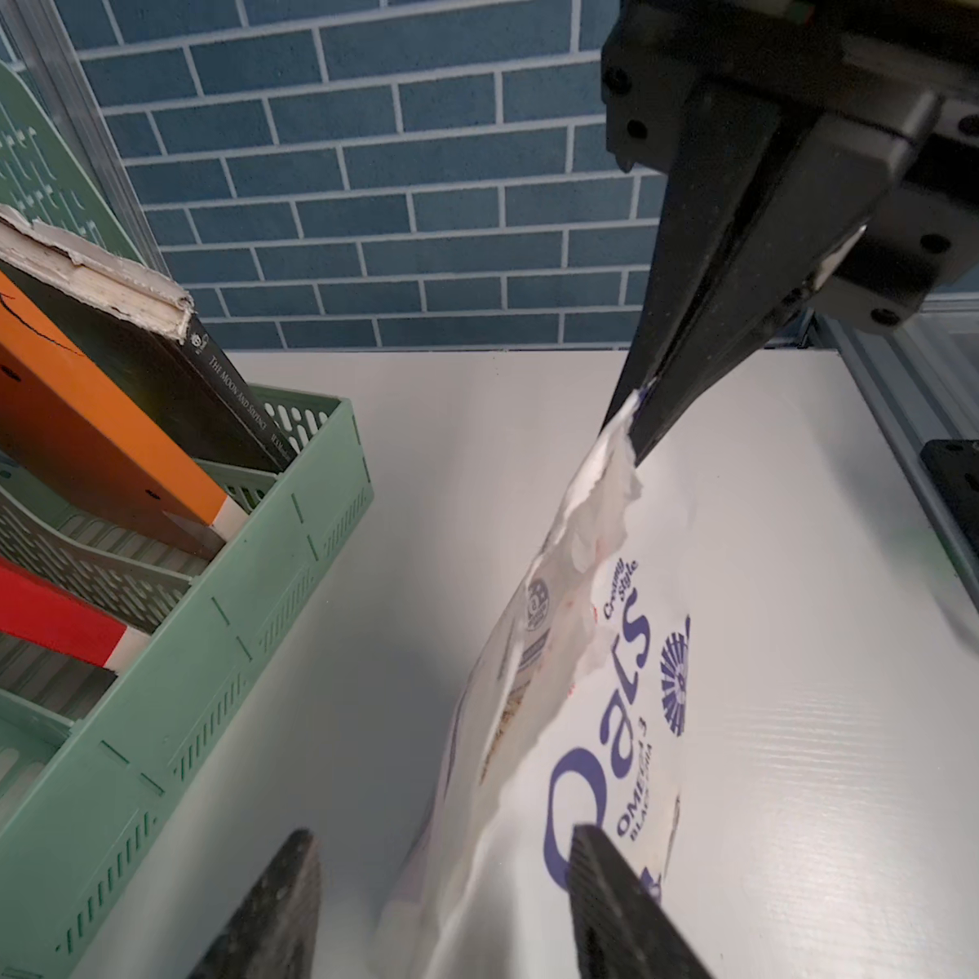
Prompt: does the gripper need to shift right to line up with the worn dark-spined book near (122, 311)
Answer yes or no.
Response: No.

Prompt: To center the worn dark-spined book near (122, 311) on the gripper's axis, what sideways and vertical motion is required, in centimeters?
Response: left 14, then up 6

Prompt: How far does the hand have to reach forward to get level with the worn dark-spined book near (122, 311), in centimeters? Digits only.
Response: 19

